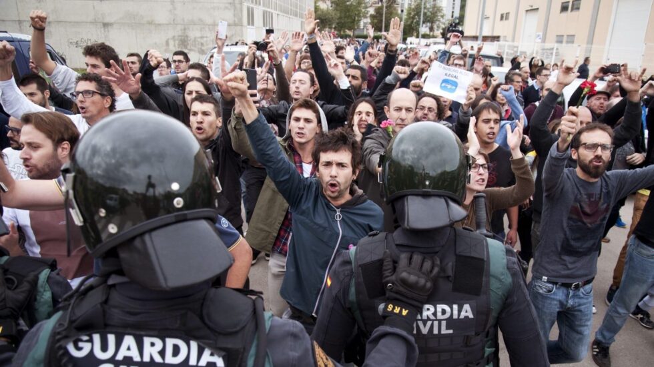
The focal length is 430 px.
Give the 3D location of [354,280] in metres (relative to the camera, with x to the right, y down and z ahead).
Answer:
(0.11, 0.38, 1.68)

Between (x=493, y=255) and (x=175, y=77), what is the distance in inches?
255

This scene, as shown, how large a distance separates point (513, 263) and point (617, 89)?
685 centimetres

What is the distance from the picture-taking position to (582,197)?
2998 mm

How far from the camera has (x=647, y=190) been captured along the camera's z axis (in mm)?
4422

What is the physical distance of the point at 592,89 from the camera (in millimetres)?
5859

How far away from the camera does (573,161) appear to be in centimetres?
411

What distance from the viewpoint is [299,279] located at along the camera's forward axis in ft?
9.15

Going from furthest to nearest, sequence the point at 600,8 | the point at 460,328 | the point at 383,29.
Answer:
1. the point at 383,29
2. the point at 600,8
3. the point at 460,328

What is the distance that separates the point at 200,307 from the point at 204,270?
0.49ft

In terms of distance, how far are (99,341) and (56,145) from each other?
1.79 m

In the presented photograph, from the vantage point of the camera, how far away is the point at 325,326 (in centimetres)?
180

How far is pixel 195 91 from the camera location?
4508mm

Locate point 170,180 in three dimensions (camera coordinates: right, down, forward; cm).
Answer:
(-41, -1, 113)

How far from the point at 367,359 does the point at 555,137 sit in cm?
310

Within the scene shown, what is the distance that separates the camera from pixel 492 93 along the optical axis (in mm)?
6262

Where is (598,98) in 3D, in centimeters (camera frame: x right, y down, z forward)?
(391, -122, 620)

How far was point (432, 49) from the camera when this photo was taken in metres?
14.8

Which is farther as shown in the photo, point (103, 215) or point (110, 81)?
point (110, 81)

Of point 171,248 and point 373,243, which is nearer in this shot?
point 171,248

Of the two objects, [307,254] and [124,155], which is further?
[307,254]

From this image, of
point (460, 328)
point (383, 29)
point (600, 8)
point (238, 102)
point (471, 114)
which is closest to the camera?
point (460, 328)

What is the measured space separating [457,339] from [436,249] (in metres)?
0.34
